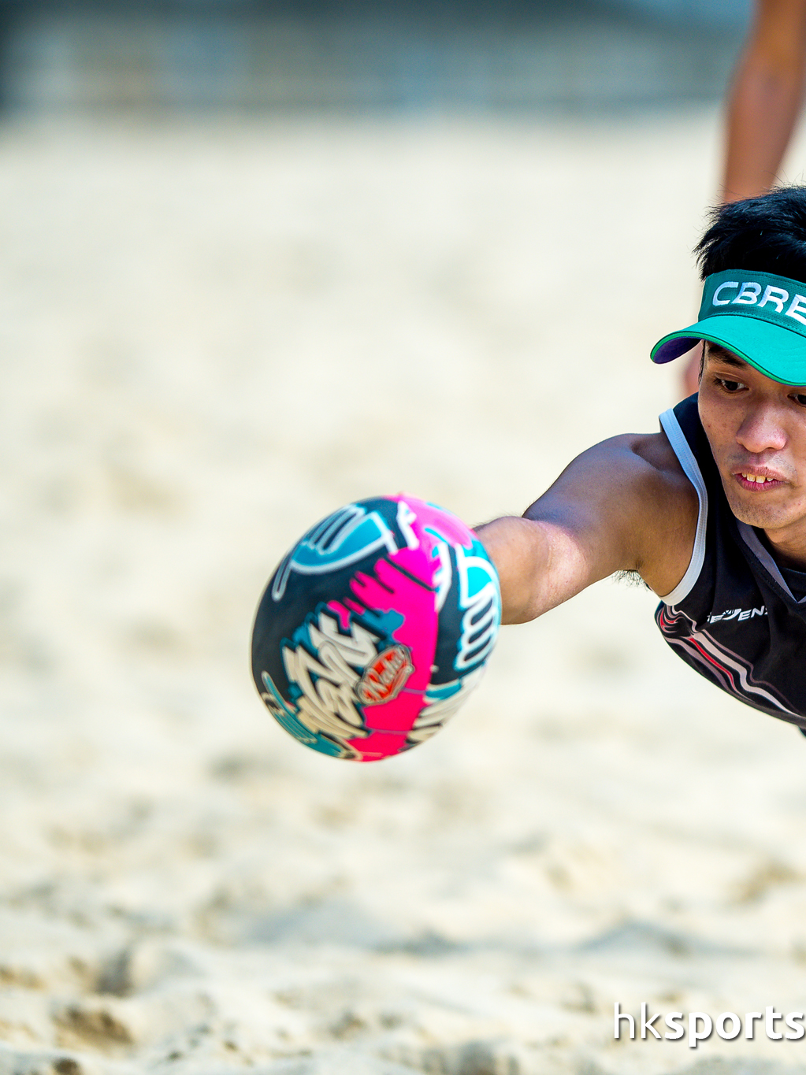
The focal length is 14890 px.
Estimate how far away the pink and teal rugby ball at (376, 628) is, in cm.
995.1
